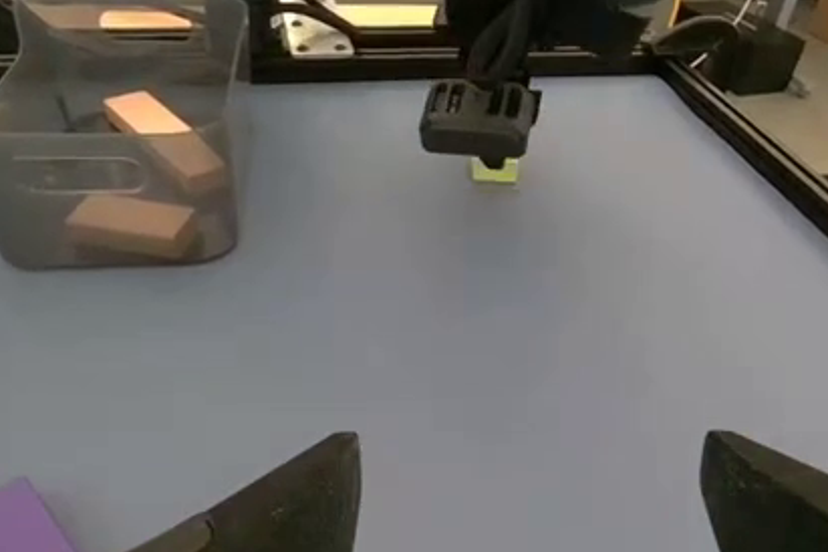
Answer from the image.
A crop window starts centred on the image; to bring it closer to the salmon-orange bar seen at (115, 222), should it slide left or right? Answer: left
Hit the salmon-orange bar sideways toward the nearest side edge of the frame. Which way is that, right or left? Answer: left
